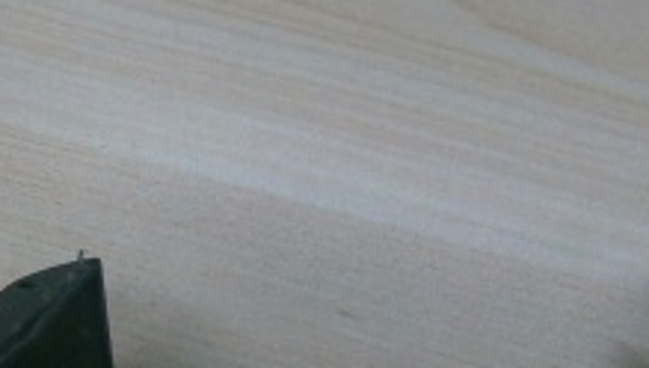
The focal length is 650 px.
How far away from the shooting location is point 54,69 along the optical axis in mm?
135

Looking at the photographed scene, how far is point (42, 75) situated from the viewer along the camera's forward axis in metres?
0.13

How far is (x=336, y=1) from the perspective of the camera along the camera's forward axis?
0.475ft

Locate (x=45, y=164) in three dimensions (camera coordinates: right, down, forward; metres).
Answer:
(-0.052, -0.003, 0.122)

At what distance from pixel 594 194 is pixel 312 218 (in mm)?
51

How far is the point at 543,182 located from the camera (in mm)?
118

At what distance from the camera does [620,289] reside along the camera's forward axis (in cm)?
10.6

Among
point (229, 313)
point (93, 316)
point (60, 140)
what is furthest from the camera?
point (60, 140)

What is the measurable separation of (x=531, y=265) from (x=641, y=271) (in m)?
0.02

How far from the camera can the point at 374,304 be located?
105 mm

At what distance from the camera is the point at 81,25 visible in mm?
142

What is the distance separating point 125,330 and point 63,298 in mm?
34

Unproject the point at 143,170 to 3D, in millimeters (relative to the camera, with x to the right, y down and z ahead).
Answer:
(-33, -2, 121)

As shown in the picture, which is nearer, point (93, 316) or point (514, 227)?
point (93, 316)

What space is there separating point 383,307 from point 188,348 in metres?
0.03

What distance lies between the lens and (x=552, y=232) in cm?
11.2

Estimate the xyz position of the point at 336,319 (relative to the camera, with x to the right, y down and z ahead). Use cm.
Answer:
(0.2, 2.2, 10.4)

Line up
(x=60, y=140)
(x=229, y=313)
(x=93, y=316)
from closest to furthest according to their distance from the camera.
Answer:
(x=93, y=316), (x=229, y=313), (x=60, y=140)

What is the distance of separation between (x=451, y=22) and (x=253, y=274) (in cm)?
7.1

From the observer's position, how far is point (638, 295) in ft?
0.34

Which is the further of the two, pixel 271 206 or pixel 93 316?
pixel 271 206

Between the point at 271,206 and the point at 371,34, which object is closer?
the point at 271,206

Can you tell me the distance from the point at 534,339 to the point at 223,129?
2.70 inches
